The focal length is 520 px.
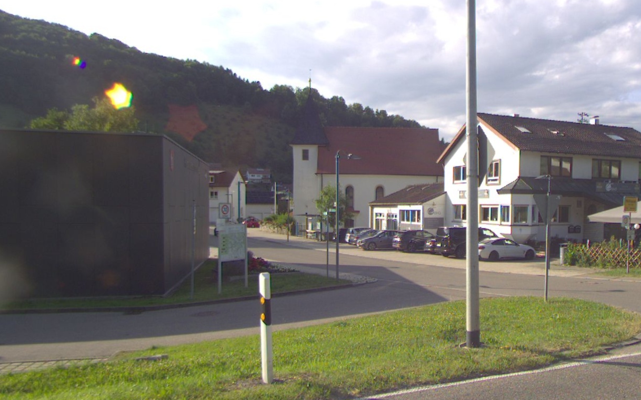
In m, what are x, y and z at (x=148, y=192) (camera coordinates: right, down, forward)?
(-6.13, -0.22, 19.80)

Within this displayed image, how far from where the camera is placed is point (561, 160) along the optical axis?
36872mm

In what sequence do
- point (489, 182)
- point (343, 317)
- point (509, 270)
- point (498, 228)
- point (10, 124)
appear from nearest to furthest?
point (343, 317) < point (10, 124) < point (509, 270) < point (498, 228) < point (489, 182)

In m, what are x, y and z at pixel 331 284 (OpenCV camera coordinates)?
(0.44, 2.92, 18.75)

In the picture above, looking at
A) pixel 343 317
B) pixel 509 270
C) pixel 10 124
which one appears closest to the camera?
pixel 343 317

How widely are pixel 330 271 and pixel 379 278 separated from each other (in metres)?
3.11

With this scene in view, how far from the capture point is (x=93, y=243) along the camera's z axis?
64.4 feet

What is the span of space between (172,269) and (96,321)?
7.88 meters

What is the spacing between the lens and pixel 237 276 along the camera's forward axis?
21.6 meters

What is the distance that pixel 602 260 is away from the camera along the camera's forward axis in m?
24.5

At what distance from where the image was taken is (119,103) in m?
58.9

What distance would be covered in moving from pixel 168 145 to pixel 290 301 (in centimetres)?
909

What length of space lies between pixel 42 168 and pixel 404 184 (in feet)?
132

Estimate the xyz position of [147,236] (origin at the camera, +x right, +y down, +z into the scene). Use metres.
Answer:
(-6.21, 1.30, 19.82)

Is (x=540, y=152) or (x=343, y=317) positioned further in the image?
(x=540, y=152)

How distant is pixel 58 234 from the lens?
771 inches

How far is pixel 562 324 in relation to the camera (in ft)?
27.0

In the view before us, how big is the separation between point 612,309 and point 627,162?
108 ft

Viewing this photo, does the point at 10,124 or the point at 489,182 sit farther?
the point at 489,182

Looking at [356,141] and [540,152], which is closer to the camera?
[540,152]

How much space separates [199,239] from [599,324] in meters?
25.7

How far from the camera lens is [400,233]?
38287 mm

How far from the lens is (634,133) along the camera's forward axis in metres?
41.1
